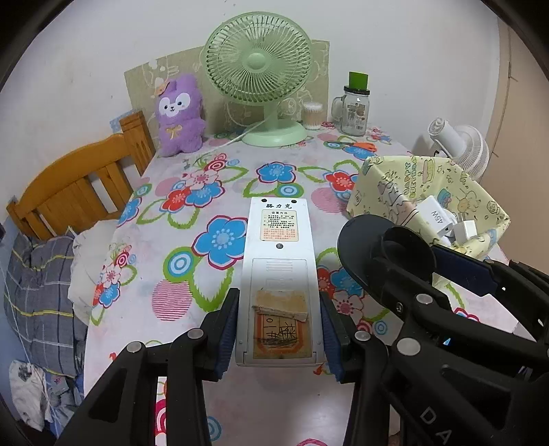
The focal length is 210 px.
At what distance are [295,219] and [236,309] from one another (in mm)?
73

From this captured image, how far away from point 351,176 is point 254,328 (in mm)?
353

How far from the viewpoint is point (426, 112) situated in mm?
583

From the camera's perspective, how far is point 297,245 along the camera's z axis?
130 millimetres

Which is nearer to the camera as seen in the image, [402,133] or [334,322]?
[334,322]

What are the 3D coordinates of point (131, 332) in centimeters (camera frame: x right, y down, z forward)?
(-17.4, 11.0, 19.0)

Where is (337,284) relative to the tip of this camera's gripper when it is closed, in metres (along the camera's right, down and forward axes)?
(0.068, 0.016, 0.097)

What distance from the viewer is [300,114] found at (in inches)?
22.48

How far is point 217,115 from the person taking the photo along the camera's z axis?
1.719 feet

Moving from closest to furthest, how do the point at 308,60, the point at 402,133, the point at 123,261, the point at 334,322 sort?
the point at 334,322
the point at 123,261
the point at 308,60
the point at 402,133

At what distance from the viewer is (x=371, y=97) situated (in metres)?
0.55

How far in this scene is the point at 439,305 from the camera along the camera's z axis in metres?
0.06

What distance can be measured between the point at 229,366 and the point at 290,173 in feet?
1.08

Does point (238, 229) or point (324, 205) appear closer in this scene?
point (238, 229)

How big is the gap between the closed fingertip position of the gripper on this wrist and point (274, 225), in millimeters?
45

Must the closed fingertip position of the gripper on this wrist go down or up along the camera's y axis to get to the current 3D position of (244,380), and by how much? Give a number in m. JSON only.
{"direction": "down", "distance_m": 0.097}

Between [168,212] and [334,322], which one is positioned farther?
[168,212]

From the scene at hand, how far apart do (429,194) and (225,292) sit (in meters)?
0.35

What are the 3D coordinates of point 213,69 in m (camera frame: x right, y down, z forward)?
(-0.124, -0.336, 0.302)

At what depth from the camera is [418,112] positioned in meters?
0.59

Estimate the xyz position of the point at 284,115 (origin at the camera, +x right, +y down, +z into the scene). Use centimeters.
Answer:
(2.5, -38.4, 56.8)

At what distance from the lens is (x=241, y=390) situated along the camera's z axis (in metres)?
0.16

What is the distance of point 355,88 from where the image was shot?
1.359 feet

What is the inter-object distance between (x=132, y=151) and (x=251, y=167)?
408mm

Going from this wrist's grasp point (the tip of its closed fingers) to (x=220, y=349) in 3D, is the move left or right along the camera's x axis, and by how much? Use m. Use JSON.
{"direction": "left", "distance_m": 0.022}

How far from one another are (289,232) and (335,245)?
0.477 ft

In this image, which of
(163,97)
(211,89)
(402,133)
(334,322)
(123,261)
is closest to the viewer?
(334,322)
